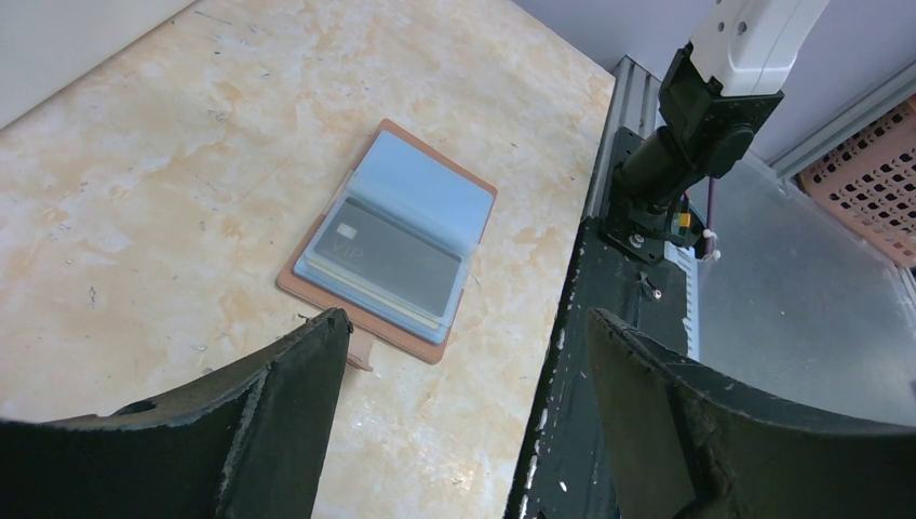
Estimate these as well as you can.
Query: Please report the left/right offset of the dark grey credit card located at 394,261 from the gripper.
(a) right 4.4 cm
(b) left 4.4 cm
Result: b
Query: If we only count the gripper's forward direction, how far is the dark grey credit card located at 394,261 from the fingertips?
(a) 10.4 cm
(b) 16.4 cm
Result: a
